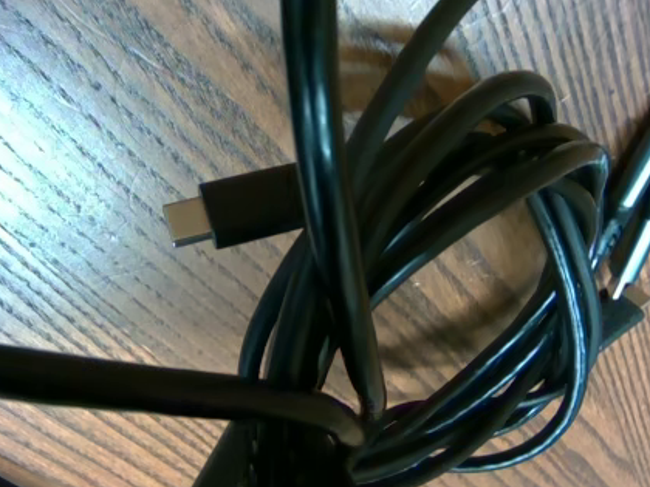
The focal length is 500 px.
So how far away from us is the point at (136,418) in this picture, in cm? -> Around 17.0 centimetres.
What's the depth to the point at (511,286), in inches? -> The depth is 6.5 inches.
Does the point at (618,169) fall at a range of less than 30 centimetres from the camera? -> yes
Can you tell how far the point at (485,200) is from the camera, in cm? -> The depth is 10.0 centimetres.
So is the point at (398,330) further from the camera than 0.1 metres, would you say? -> yes
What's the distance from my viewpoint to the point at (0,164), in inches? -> I'd say 4.6 inches.
